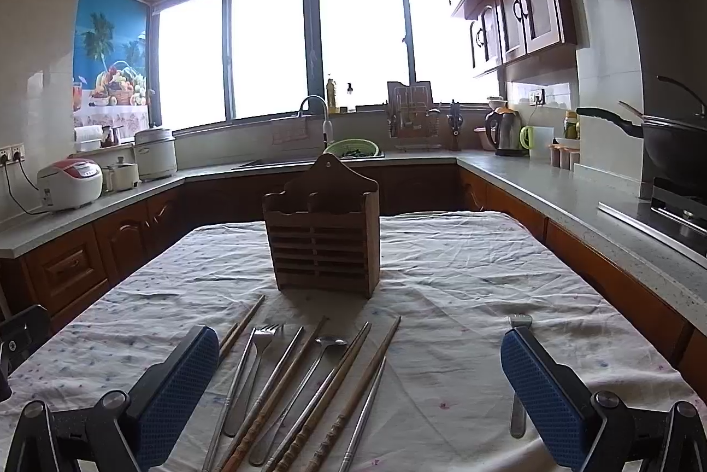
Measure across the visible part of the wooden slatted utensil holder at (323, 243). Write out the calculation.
Real size: about 19.4 cm
Opposite edges: (320, 155), (320, 290)
Size in pixels = 290 - 155 = 135 px
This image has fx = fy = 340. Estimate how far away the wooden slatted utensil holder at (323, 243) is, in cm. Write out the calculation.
Distance from the camera = focal length * real size / size in pixels = 340 * 19.4 / 135 = 48.9 cm
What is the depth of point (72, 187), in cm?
102.1
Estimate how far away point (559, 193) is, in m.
0.737
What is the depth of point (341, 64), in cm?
216.3
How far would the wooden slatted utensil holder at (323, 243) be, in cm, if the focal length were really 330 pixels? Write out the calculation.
Distance from the camera = focal length * real size / size in pixels = 330 * 19.4 / 135 = 47.4 cm
